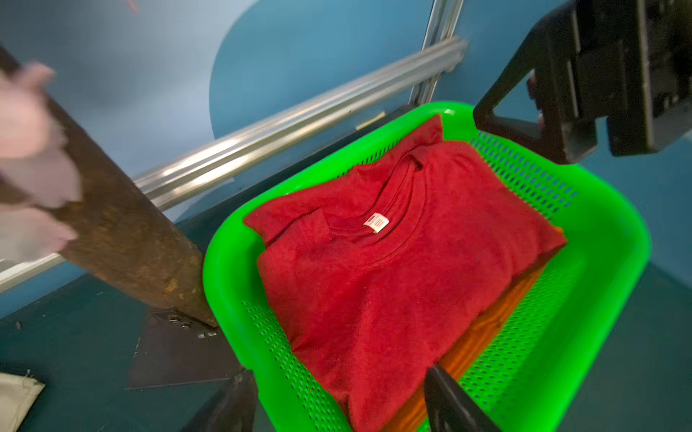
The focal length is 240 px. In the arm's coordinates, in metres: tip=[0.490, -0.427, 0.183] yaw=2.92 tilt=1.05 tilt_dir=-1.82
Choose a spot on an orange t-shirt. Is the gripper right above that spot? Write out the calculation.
Orange t-shirt: pixel (483, 333)
Where the gripper would land: (337, 382)
Gap right in the image ≈ 0.153 m
Gap up in the image ≈ 0.042 m
Image right, in the arm's axes = (cos(yaw), sin(yaw)) = (cos(2.92), sin(2.92)) = (-0.976, 0.220)
Image up, in the arm's axes = (-sin(yaw), cos(yaw)) = (-0.220, -0.976)
Move = gap right × image right + gap up × image up = 0.153 × (-0.976, 0.220) + 0.042 × (-0.220, -0.976) = (-0.159, -0.007) m
Target = tip + move = (0.490, -0.427) + (-0.159, -0.007) = (0.331, -0.434) m
Distance to move = √((-0.159)² + (-0.007)²) = 0.159 m
Lined up (within 0.02 m)? 0.159 ≥ 0.02, so no
